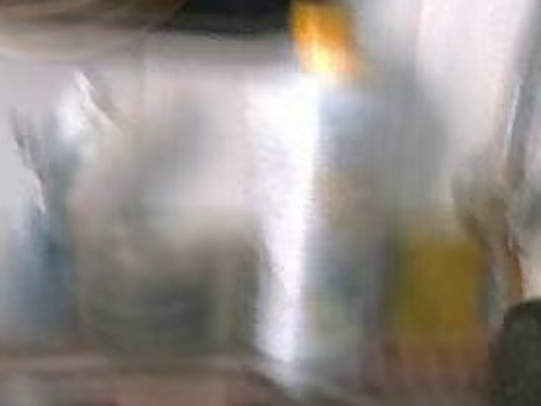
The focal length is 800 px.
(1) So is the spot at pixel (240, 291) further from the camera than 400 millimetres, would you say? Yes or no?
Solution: Yes
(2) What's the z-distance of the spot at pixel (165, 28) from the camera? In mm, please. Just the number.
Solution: 537
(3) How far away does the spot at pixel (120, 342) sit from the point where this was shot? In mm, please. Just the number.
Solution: 497
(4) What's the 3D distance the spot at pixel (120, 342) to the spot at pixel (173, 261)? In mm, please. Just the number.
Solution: 62
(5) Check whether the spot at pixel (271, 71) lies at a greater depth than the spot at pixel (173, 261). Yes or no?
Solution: Yes
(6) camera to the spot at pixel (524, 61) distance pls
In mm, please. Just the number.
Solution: 584
